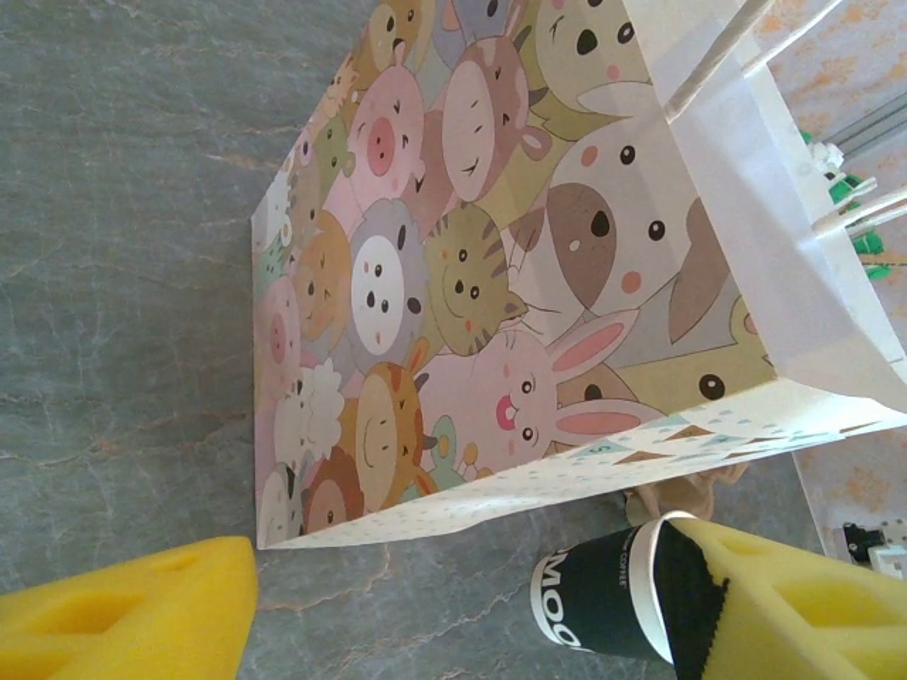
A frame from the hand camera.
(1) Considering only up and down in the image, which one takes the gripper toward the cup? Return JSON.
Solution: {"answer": "down"}
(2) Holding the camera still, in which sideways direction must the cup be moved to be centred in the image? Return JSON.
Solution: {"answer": "left"}
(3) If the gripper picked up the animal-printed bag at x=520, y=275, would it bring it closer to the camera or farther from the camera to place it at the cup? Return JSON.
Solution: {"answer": "farther"}
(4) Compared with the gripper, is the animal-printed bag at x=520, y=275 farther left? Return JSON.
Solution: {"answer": false}
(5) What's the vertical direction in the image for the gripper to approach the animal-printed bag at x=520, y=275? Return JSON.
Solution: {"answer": "up"}
